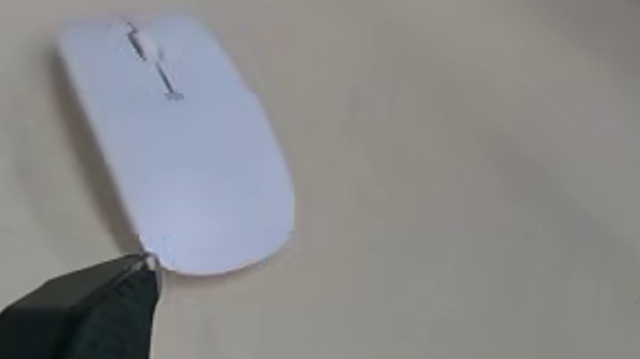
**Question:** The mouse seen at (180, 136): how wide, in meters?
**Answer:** 0.055 m

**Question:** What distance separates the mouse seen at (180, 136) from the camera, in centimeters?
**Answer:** 27.7 cm

